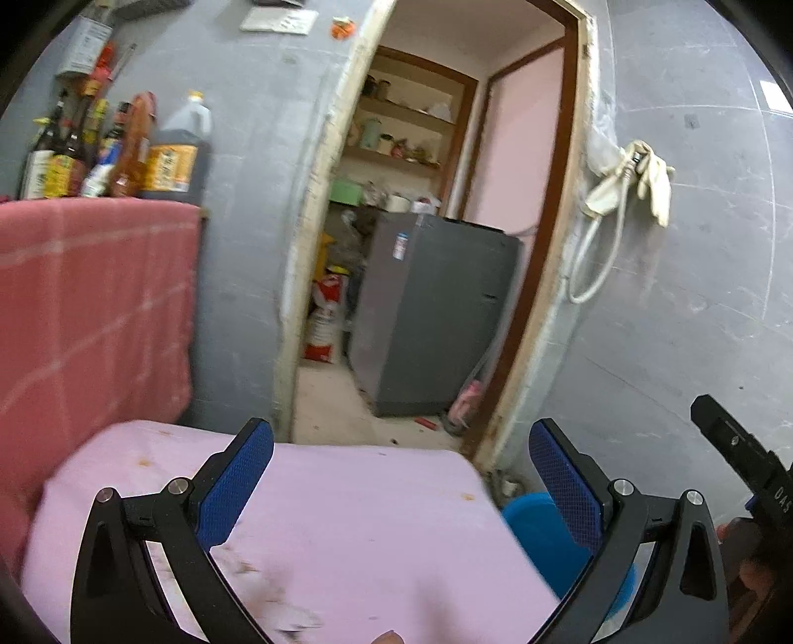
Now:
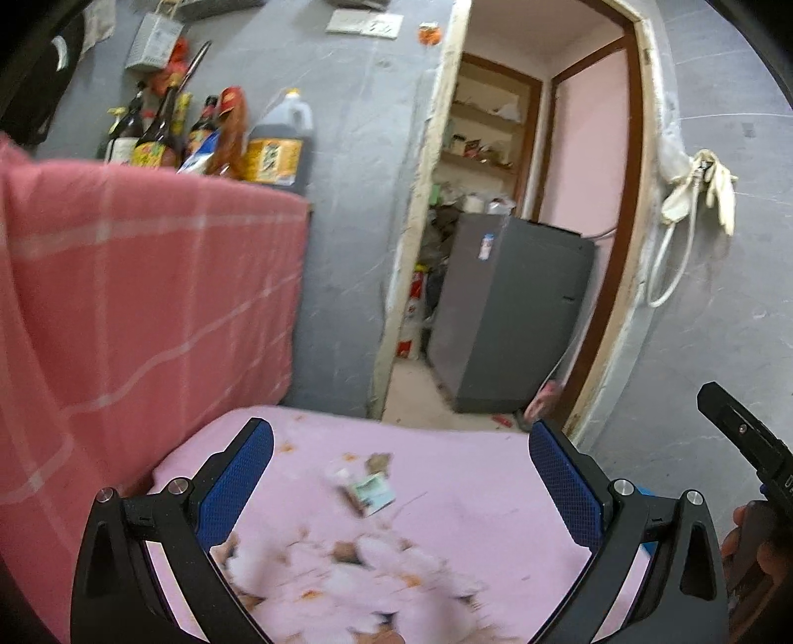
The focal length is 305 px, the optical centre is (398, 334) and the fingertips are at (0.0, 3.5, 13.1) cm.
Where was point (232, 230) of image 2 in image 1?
[95, 247]
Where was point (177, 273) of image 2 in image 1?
[37, 295]
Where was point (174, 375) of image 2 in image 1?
[49, 393]
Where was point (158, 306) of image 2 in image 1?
[24, 330]
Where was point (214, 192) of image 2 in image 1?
[71, 212]
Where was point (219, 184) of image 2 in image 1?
[77, 207]
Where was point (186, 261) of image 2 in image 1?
[45, 283]
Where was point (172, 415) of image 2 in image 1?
[53, 432]
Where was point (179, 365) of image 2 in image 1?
[53, 383]
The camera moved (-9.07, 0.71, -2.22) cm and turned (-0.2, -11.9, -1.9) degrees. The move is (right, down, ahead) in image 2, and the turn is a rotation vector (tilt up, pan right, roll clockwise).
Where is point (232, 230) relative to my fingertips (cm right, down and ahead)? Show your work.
Same point in image 1: (95, 247)
Lens distortion: too large to triangulate
Estimated depth ≈ 25.4 cm
Right of the camera ≈ -16.3 cm
Down from the camera ≈ -10.2 cm
From the fingertips = (right, down, depth) − fingertips = (-16.3, -10.2, 25.4) − (0.0, 3.5, 13.1) = (-16.3, -13.7, 12.3) cm
Between the fingers? no
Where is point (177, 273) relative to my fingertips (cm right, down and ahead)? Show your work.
Same point in image 1: (37, 295)
Lens distortion: too large to triangulate
Estimated depth ≈ 18.1 cm
Right of the camera ≈ -16.6 cm
Down from the camera ≈ -4.6 cm
From the fingertips = (right, down, depth) − fingertips = (-16.6, -4.6, 18.1) − (0.0, 3.5, 13.1) = (-16.6, -8.1, 5.0) cm
Between the fingers? no
